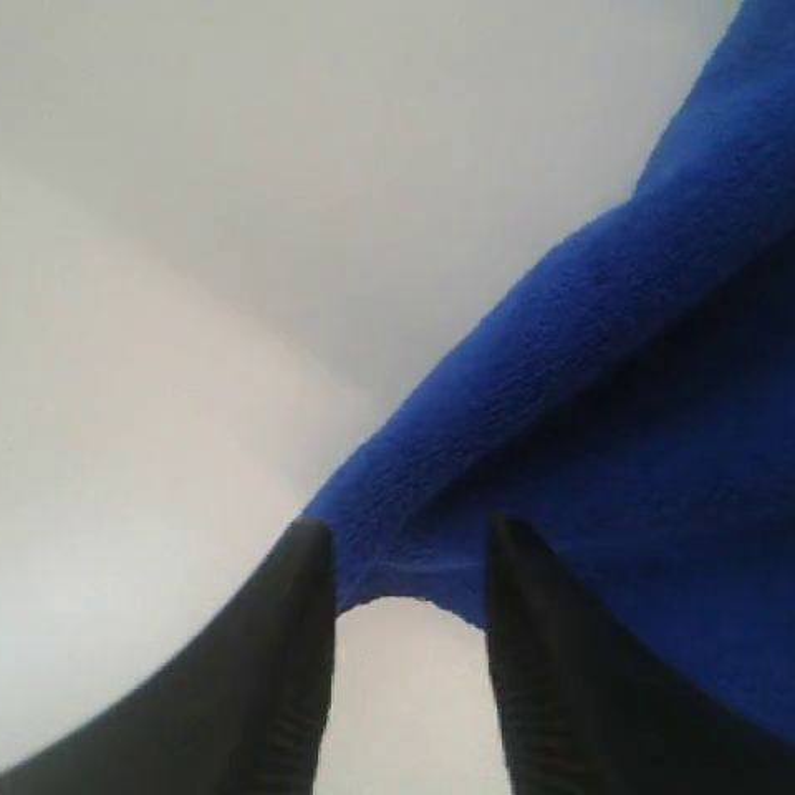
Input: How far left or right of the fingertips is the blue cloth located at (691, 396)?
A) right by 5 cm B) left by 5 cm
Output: A
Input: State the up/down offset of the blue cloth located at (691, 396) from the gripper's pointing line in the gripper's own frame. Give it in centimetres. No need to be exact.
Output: Up by 2 cm
